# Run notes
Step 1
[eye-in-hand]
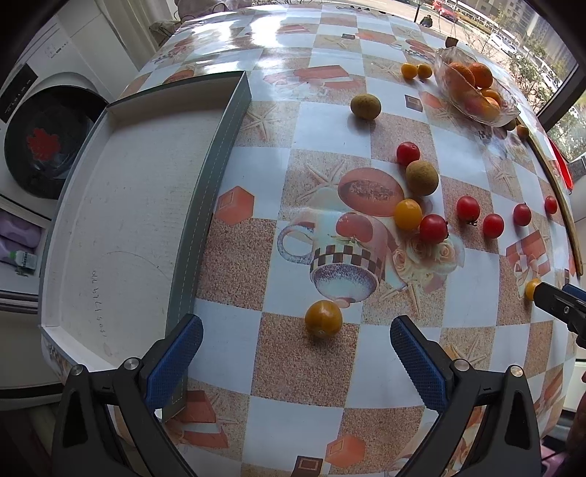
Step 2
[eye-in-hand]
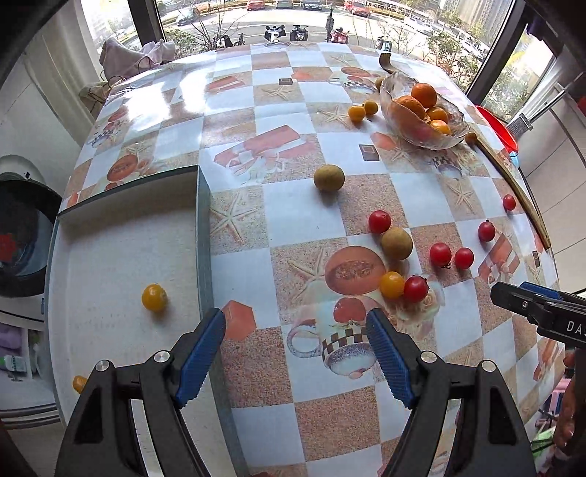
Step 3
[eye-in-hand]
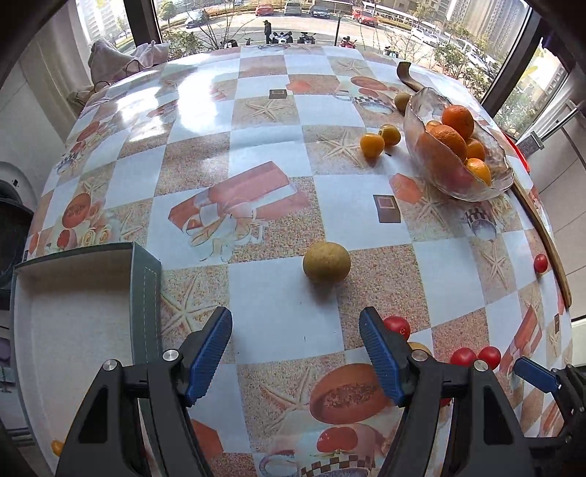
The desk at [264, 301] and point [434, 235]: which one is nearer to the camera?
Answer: the desk at [264, 301]
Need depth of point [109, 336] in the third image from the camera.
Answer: 11.4 centimetres
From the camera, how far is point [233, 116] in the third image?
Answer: 19.3 centimetres
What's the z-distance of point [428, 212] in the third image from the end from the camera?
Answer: 15.4 centimetres
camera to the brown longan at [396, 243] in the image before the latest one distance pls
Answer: 16.7 centimetres
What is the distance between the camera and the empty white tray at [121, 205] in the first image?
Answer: 16.7 centimetres
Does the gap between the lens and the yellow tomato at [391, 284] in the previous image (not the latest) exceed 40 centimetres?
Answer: no
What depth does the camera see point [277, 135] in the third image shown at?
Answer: 18.4 centimetres
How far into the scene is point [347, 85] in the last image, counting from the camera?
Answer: 22.8 centimetres
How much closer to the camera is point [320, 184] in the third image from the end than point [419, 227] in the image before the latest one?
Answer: 3.4 centimetres
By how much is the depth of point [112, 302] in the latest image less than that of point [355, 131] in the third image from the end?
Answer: 5.1 centimetres
